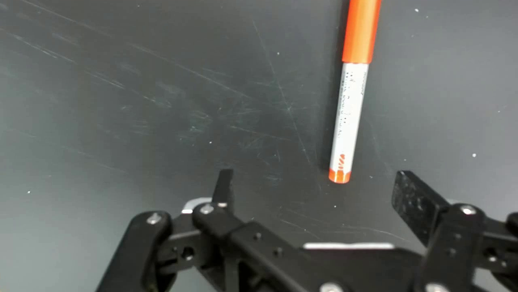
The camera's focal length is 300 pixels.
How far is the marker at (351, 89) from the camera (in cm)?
21.2
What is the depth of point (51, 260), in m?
0.31
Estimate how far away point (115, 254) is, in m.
0.09
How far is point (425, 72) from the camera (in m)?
0.21
